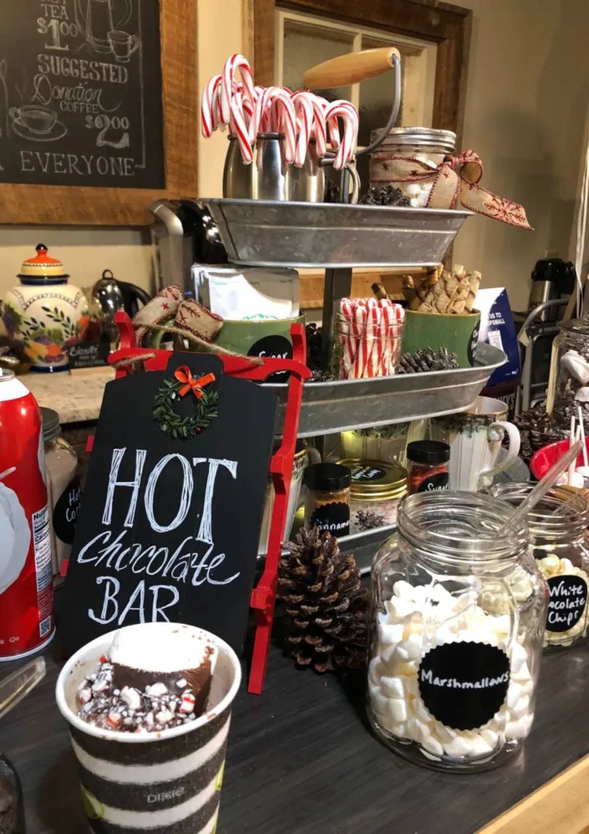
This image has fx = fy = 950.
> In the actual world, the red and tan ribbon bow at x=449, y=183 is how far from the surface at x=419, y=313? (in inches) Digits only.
5.6
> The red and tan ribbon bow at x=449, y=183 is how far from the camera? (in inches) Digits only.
39.8
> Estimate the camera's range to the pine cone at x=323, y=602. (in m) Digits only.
0.841
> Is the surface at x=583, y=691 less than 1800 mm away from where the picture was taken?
Yes
